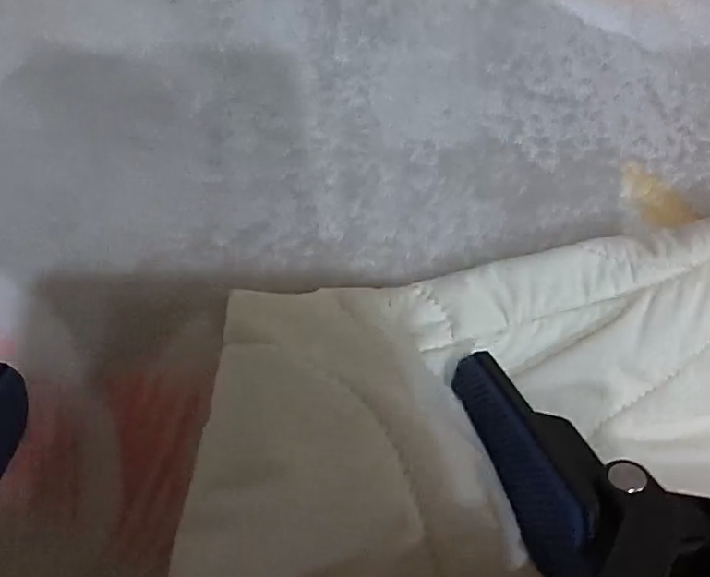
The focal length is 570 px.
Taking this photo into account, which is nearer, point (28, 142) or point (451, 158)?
point (28, 142)

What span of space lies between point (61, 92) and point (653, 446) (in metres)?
0.185

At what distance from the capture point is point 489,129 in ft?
0.533

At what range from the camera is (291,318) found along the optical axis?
0.125 meters

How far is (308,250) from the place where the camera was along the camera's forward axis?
0.138 metres

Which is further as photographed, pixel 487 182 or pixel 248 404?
pixel 487 182

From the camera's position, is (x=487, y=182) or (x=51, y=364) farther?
(x=487, y=182)

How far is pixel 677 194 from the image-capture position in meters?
0.157

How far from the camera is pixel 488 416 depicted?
111mm

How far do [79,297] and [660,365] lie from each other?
14.4 centimetres

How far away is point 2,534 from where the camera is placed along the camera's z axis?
0.101 m

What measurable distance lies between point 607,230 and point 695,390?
0.051 meters

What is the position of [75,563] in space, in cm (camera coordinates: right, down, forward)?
(-5.6, 6.2, 10.3)

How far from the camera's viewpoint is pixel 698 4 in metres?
0.207

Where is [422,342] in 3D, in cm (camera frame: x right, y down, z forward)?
(1.5, 1.2, 12.6)

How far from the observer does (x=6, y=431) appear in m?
0.094

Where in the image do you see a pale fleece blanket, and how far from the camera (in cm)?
(192, 20), 15.2 cm

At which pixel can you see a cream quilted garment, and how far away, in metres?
(697,339), 0.134 metres

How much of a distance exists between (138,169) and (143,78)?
30 millimetres
